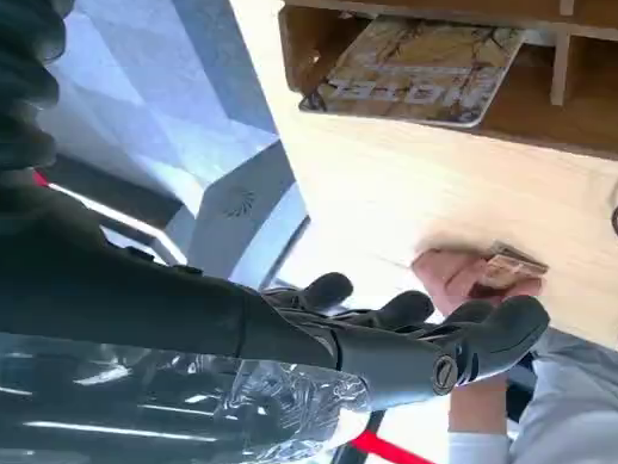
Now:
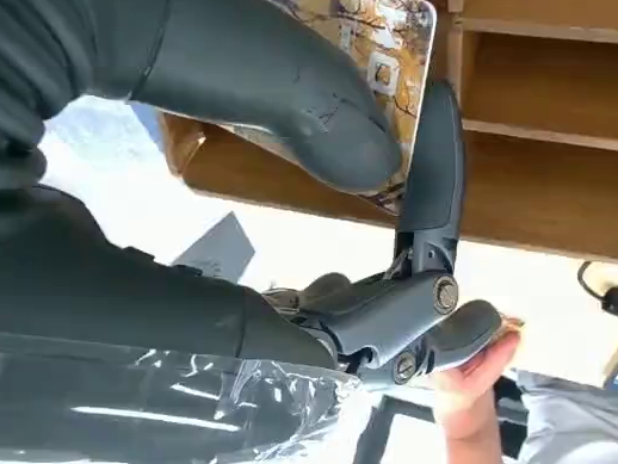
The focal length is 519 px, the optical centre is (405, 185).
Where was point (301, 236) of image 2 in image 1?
[336, 150]
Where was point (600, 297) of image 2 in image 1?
out of view
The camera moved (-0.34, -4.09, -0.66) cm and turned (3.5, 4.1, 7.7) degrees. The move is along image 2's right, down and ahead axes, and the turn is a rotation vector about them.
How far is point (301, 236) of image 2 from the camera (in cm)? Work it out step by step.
In image 1: (336, 150)
Lens distortion: small
With the camera's turn undone = (336, 150) rotated by (-3.5, -4.1, -7.7) degrees = (296, 194)
Shift in y = 194 - 236 = -42 px
Pixels from centre = 194 - 185 = 9 px
Depth = (focal length * move down - pixels from centre * move ahead) / shift = (519 * (-4.09) - 9 * (-0.66)) / (-42) = (-2122.71 - (-5.94)) / (-42) = -2116.77 / (-42) = 50.4 cm
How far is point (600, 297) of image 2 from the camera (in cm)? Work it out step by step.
In image 1: out of view, so can't triangulate
Depth: about 41.4 cm
